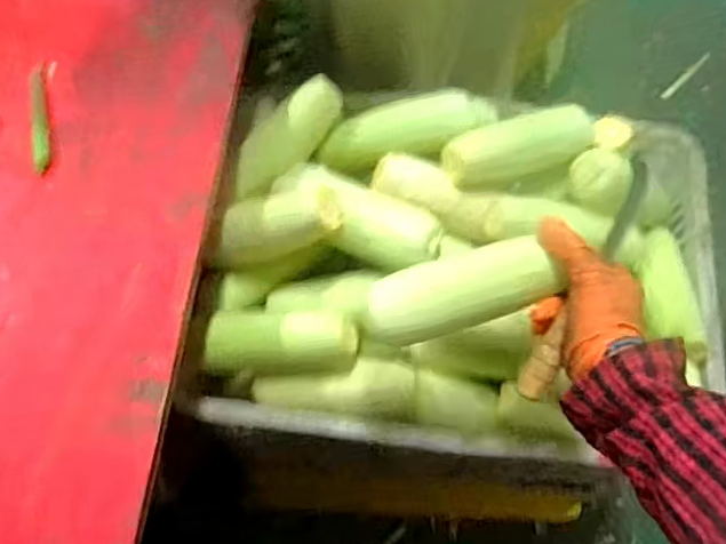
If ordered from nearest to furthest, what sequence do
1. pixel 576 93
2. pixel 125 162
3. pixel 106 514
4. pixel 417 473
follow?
pixel 106 514
pixel 125 162
pixel 417 473
pixel 576 93

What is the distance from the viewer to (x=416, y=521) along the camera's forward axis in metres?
1.306

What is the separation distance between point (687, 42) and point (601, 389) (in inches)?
70.17

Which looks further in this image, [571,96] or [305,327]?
[571,96]

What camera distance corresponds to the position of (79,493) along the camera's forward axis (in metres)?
0.573

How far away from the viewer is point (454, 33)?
98.7 cm

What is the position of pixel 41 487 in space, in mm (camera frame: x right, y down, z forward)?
(-264, 177, 578)

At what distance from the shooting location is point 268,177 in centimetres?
80.2

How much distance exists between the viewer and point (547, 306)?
551mm

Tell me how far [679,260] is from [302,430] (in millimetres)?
495

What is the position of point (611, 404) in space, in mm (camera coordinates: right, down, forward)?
(172, 92, 480)

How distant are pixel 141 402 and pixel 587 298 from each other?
1.241 ft

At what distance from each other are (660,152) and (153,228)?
631 millimetres

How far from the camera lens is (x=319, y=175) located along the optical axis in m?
0.791

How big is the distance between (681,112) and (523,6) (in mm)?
791

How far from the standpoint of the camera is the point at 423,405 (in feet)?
2.449

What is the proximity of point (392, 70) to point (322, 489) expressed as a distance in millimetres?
760

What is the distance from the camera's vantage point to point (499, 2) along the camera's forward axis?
99.8 cm

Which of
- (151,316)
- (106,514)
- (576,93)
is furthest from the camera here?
(576,93)

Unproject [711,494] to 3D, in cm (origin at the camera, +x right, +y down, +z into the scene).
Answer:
(20.4, 13.0, 40.5)

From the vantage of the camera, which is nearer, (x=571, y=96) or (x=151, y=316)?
(x=151, y=316)

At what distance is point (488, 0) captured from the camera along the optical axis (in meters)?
0.984
